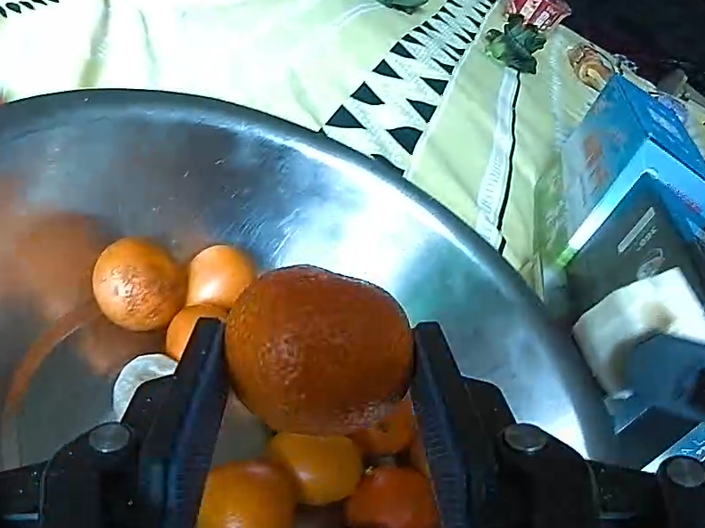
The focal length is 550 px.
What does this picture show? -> It shows a gripper holding an orange fruit over a metal bowl that contains several more orange fruits.
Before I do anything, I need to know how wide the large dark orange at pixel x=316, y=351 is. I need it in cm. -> I'd say 3.9 centimetres.
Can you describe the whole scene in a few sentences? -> A black two-fingered gripper holds an orange fruit above a large shiny metal bowl with more orange fruits in it. The bowl sits on a pale yellow-green cloth with a black-and-white triangle pattern. Blue and dark boxes and a few other small items are on the right.
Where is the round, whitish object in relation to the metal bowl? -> The round, whitish object is inside the metal bowl.
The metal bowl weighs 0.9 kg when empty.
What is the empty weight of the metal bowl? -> 0.9 kg
